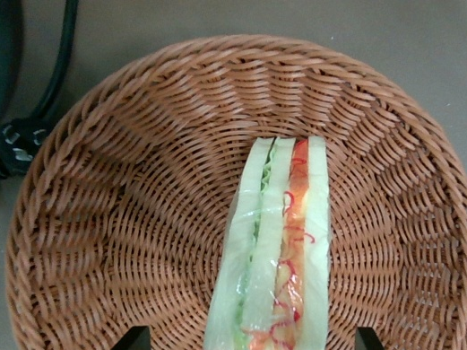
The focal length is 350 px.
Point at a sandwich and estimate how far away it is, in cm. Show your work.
Location: (274, 261)
Edges: (221, 262), (329, 264)
Size in the image = sqrt((329 - 221)^2 + (264 - 262)^2) = 108 px
True size ≈ 5.1 cm
Distance = focal length * true size / size in the image = 350 * 5.1 / 108 = 16.5 cm
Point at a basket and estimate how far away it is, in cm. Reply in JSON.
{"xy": [108, 224], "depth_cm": 24.2}
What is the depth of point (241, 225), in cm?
17.4
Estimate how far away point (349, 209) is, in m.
0.251
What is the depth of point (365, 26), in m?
0.257
